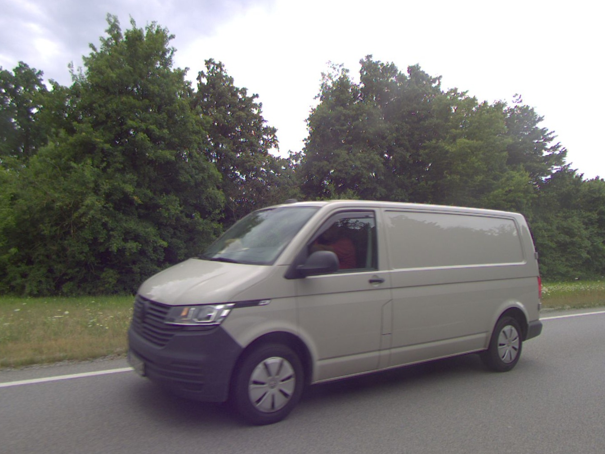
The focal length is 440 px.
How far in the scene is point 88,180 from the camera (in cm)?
1447

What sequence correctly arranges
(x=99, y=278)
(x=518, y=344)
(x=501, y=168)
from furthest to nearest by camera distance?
(x=501, y=168) > (x=99, y=278) > (x=518, y=344)

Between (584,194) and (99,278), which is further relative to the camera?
(584,194)

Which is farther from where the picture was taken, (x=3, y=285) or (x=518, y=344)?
(x=3, y=285)

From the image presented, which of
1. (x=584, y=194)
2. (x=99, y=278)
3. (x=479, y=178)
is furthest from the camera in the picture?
(x=584, y=194)

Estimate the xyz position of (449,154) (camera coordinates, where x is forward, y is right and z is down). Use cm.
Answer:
(2745, 867, -416)

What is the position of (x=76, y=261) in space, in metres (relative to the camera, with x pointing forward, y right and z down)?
(15.53, -8.28, 1.20)

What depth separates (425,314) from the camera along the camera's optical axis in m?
4.71

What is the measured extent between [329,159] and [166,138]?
14745 mm

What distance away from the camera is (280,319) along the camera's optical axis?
430 cm

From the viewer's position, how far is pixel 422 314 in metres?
4.73

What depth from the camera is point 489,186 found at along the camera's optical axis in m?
26.5

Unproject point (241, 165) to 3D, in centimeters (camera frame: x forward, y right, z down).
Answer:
(2117, -297, -282)

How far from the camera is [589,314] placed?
10.5 metres

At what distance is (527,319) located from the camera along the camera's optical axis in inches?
233

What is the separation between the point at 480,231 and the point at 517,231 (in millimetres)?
772

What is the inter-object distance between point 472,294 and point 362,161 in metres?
20.4

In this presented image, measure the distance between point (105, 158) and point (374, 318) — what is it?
1619 cm

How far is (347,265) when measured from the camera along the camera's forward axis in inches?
175

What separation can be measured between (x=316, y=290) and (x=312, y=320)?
26 cm

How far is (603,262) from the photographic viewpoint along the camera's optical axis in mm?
34259

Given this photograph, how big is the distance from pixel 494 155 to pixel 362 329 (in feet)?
86.3

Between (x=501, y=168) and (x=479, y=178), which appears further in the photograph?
(x=501, y=168)
